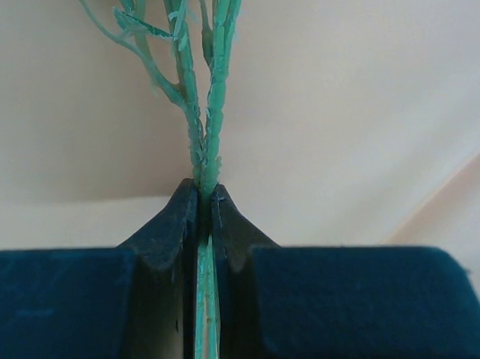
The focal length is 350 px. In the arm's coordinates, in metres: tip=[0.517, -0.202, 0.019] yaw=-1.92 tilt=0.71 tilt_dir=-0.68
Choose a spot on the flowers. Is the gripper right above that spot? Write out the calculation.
Flowers: at (209, 108)
Spot straight below the gripper: (203, 188)
Error right in the image ≈ 0.000 m
Error up in the image ≈ 0.035 m
Image right, in the arm's axes = (cos(yaw), sin(yaw)) = (cos(-1.92), sin(-1.92)) = (-0.342, -0.940)
Image up, in the arm's axes = (-sin(yaw), cos(yaw)) = (0.940, -0.342)
Move = error right * image right + error up * image up = 0.000 * (-0.342, -0.940) + 0.035 * (0.940, -0.342) = (0.033, -0.012) m
Target = tip + move = (0.517, -0.202) + (0.033, -0.012) = (0.550, -0.214) m
Length of the move = sqrt(0.033^2 + (-0.012)^2) = 0.035 m
Lined up (within 0.02 m)? 0.035 >= 0.02, so no
